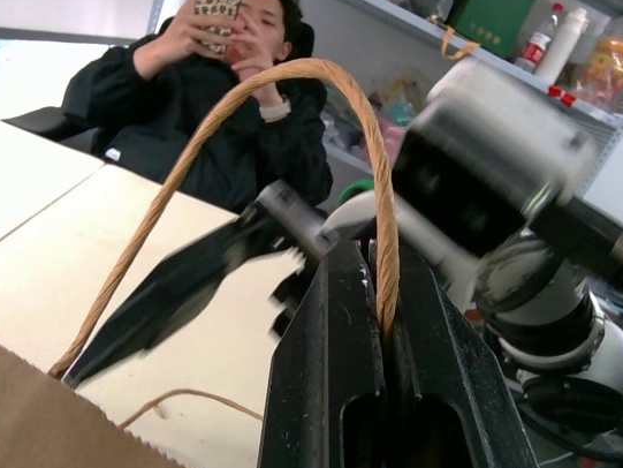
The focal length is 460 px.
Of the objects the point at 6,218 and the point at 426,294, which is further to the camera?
the point at 6,218

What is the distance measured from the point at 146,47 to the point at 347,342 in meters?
0.959

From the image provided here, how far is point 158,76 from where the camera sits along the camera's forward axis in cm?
94.4

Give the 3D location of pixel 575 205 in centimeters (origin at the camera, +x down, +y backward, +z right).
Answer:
(-0.8, -13.2, 7.8)

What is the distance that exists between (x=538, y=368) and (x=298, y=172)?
691 mm

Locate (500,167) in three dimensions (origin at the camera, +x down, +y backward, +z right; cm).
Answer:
(-1.8, -11.8, 5.0)

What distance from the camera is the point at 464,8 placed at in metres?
1.256

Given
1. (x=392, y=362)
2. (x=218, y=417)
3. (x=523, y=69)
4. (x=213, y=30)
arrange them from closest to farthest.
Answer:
(x=392, y=362) → (x=218, y=417) → (x=213, y=30) → (x=523, y=69)

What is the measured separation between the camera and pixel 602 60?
4.271 feet

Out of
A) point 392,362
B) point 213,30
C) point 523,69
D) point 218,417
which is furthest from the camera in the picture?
point 523,69

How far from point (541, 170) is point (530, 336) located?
0.187 metres

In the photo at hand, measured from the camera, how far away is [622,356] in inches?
11.34

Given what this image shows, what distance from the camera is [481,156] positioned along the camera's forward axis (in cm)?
11.9

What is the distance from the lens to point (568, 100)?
1319 mm

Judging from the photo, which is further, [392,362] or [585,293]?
[585,293]

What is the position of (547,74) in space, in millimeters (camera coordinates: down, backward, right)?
(-468, -1303, 691)

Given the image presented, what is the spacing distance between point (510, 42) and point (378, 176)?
1.458m

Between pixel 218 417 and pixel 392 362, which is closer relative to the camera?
pixel 392 362

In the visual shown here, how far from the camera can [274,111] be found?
89.4cm

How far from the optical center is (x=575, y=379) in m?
0.285

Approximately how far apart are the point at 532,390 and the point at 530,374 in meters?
0.012

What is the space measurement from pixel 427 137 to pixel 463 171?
1.3cm

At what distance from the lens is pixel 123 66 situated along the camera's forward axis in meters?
0.888
